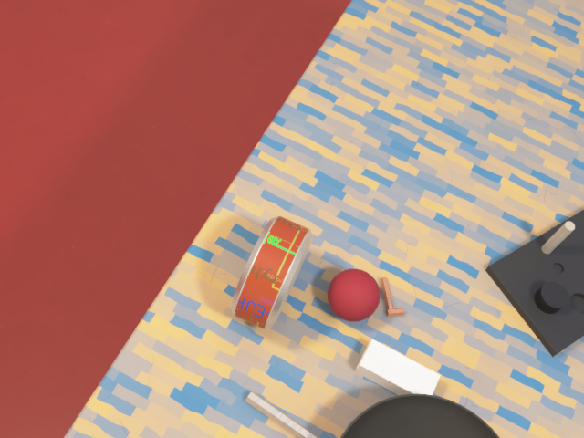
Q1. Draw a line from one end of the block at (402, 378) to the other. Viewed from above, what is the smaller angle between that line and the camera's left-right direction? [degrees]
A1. Roughly 27 degrees.

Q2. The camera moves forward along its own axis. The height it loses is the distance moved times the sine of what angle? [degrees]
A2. Roughly 60 degrees.

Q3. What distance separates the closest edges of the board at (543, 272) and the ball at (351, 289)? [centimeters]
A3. Roughly 11.0 cm.

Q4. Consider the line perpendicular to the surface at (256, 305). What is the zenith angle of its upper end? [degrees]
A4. Roughly 64 degrees.

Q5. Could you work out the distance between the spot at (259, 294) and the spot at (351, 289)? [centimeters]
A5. Roughly 8.3 cm.

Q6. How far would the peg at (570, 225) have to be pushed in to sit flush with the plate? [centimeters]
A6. Roughly 4.6 cm.

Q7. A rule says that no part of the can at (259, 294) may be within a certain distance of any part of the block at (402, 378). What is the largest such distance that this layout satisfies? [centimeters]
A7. Roughly 7.4 cm.

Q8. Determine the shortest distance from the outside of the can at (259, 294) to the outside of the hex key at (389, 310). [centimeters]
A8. Roughly 7.1 cm.

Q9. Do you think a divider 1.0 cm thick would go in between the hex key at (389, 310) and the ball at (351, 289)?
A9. Yes.

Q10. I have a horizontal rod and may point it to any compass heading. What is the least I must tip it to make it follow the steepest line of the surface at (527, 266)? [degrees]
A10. Roughly 0 degrees.

